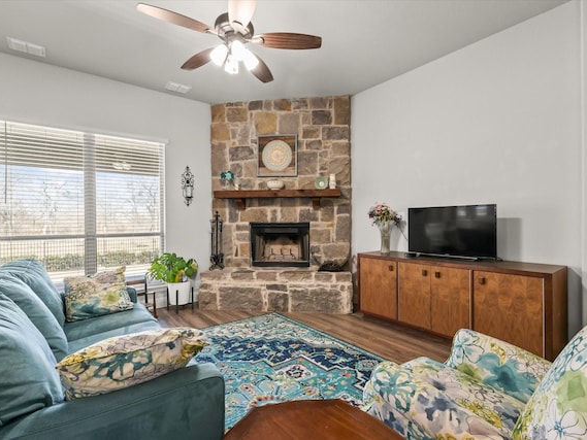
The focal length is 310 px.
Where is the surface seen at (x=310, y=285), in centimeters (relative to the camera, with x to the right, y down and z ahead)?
(22, 87, 412)

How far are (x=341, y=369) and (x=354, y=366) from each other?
12cm

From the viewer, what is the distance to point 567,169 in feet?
8.67

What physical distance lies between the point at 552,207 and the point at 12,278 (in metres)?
3.98

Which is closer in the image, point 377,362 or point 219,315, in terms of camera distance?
point 377,362

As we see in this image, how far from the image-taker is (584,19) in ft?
7.93

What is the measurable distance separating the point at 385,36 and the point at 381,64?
1.99 feet

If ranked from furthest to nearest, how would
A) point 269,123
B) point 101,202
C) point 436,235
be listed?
point 269,123 > point 101,202 > point 436,235

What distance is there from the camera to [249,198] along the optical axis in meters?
4.67

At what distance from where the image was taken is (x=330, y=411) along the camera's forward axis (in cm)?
101

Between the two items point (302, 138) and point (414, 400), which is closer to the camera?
point (414, 400)

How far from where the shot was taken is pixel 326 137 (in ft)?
15.0

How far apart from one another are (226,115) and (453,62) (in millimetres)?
3054

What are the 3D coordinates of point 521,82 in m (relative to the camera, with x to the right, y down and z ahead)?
(2.11, -1.27, 2.90)

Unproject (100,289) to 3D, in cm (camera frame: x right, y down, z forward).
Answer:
(-163, 58, 262)

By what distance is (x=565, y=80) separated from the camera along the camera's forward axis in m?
2.64

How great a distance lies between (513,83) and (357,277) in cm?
260

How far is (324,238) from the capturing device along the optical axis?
15.0 feet

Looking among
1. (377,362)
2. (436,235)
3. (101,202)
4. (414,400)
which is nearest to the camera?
(414,400)

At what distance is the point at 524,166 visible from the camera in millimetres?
2899

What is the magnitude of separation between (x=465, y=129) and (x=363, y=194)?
1.51 meters

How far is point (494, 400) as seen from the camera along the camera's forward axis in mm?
1263

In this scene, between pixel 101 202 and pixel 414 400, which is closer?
pixel 414 400
